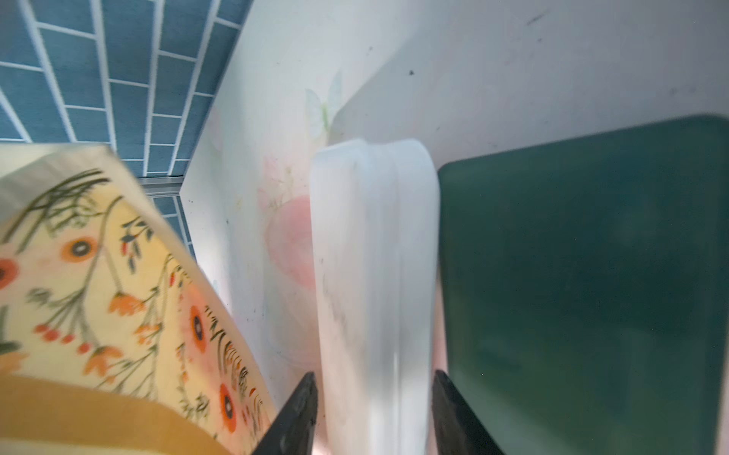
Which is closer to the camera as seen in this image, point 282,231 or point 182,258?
point 182,258

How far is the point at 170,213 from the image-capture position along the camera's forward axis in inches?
21.70

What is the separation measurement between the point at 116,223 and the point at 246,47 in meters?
0.178

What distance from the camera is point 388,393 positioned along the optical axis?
122 millimetres

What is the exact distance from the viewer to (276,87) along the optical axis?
0.204 metres

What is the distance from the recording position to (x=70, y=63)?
25.6 centimetres

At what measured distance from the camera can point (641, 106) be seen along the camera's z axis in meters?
0.070

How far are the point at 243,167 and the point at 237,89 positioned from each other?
0.239 feet

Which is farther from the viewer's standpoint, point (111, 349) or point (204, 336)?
point (204, 336)

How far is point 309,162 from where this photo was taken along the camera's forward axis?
0.189m

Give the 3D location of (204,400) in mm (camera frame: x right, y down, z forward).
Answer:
(-104, 99, 163)

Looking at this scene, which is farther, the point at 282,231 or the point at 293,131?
the point at 282,231

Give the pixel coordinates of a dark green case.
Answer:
(584, 276)

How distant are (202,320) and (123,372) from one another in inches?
2.11

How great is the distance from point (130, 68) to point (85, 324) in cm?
29.2

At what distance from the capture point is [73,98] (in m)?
0.296

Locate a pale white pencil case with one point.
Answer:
(375, 256)

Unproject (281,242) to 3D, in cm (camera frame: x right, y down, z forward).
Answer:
(-8.3, 0.7, 24.6)

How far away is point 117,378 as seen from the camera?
125 millimetres
